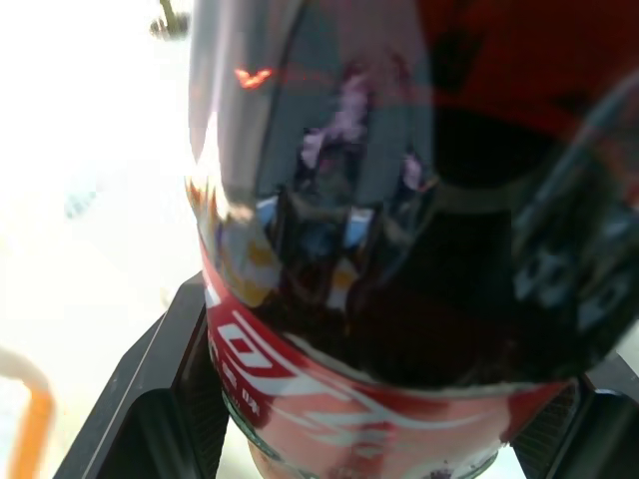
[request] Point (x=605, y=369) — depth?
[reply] 6.0 centimeters
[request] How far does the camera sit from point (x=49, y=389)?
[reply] 31.6 centimeters
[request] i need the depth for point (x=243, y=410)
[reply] 6.3 centimeters
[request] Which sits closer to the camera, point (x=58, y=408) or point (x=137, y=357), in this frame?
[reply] point (x=137, y=357)
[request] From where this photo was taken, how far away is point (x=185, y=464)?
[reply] 6.6 centimeters
